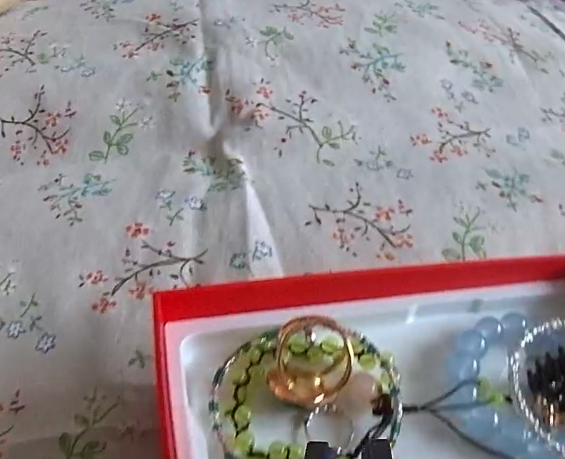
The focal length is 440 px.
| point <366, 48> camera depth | 35.7 centimetres |
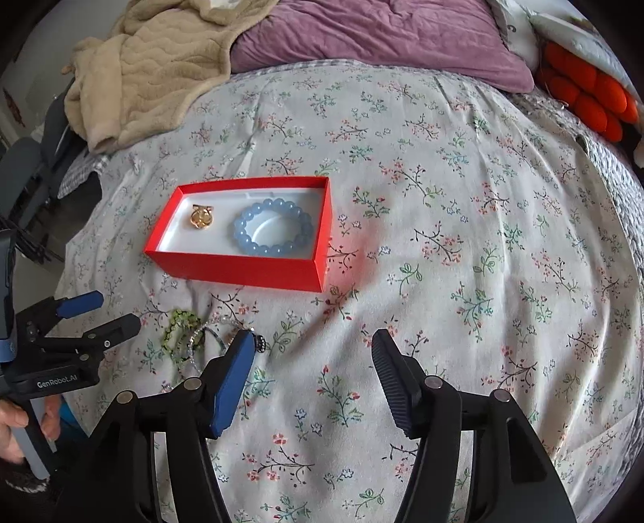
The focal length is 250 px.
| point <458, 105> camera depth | 28.3 centimetres |
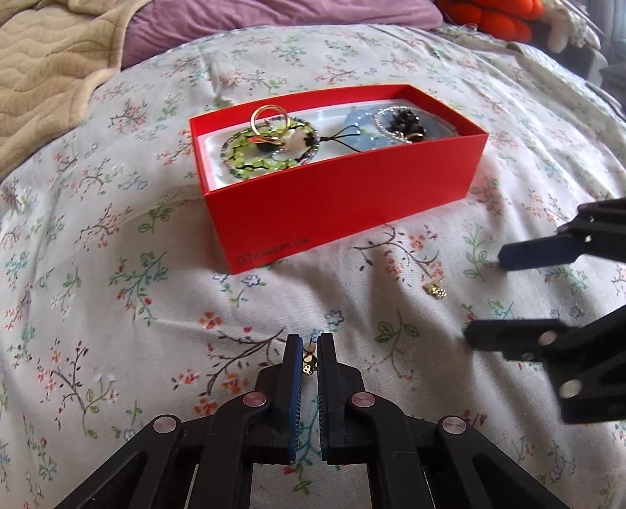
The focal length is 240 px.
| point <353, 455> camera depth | 6.5 centimetres |
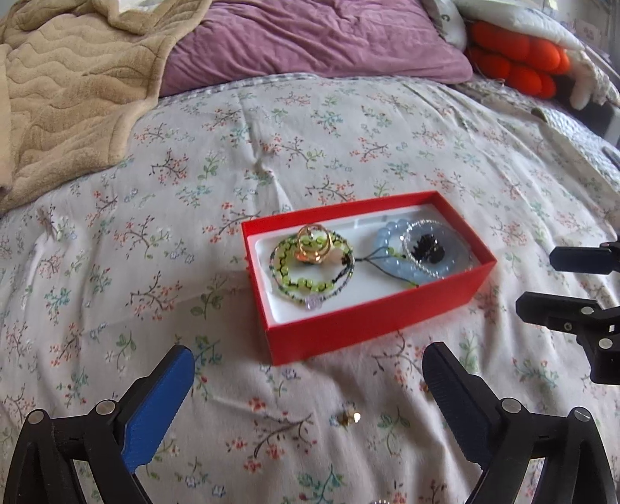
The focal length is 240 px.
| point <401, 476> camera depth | 14.2 centimetres |
